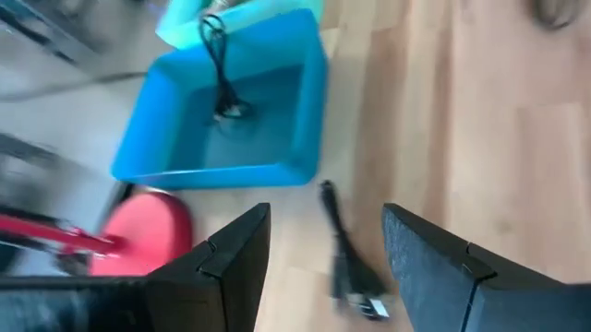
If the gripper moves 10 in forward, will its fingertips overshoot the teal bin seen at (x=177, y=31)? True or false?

false

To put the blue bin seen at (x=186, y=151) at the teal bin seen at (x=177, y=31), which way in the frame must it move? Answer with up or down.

up

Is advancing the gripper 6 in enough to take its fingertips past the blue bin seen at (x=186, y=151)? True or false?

false

